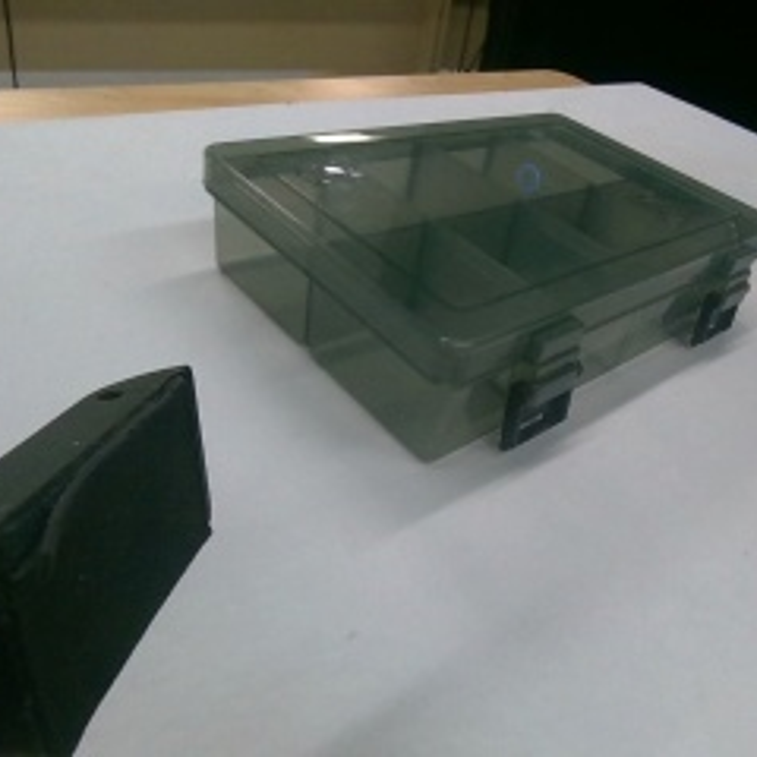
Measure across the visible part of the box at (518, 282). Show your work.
Physical span ≈ 19.3 cm
Opposite edges: (262, 307), (755, 259)
Span in pixels = √((755 − 262)² + (307 − 259)²) = 495 px
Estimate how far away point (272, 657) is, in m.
0.148
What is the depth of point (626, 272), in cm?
22.9
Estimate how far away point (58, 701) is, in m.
0.062
